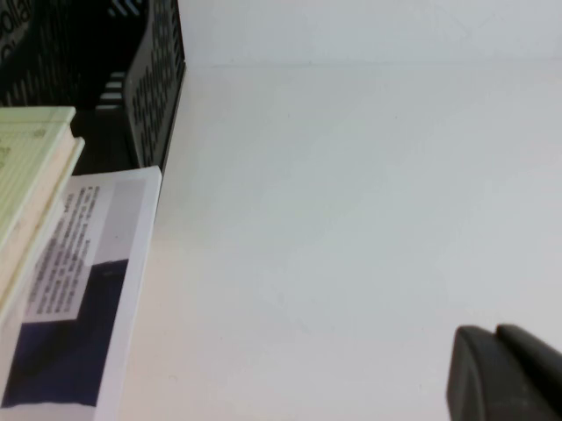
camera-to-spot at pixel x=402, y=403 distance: 27.6 centimetres.
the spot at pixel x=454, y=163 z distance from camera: 43.6 centimetres.
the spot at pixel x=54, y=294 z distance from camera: 27.2 centimetres.
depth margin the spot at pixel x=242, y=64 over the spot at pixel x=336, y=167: 14.1 centimetres.
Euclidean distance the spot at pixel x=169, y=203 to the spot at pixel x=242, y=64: 23.8 centimetres.
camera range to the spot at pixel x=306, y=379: 28.6 centimetres.
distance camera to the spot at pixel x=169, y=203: 39.9 centimetres.
